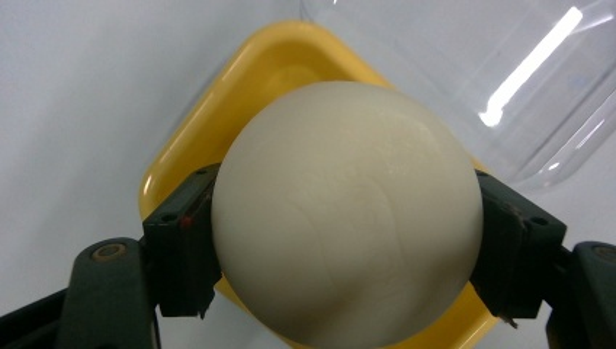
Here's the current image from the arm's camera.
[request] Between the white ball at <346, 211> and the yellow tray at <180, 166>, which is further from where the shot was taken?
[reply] yellow tray
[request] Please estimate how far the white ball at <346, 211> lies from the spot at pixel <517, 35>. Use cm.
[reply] 12.2
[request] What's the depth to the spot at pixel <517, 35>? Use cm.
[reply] 13.2
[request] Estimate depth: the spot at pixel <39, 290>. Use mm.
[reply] 157
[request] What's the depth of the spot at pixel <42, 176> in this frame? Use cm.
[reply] 14.8
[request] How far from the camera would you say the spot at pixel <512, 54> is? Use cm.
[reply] 13.4
